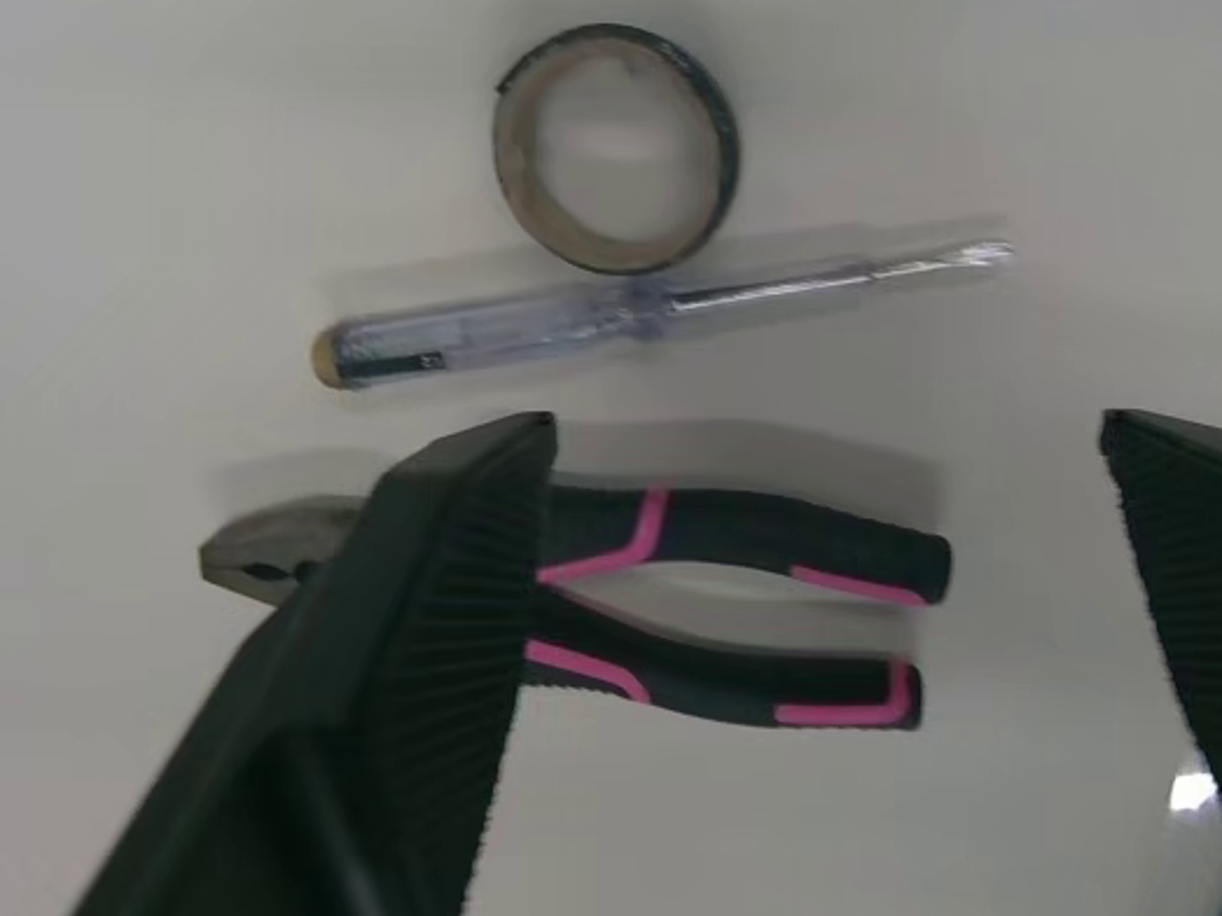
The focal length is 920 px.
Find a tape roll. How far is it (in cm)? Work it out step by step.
Location: (592, 251)
Edges: (616, 24), (616, 274)
Span in the image = 274 - 24 = 250 px
True span ≈ 4.1 cm
Distance from the camera = focal length × true span / span in the image = 920 × 4.1 / 250 = 15.1 cm
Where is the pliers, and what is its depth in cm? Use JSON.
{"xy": [265, 554], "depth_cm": 18.2}
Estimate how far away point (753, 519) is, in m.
0.169
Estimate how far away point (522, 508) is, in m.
0.088
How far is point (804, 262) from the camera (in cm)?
16.4
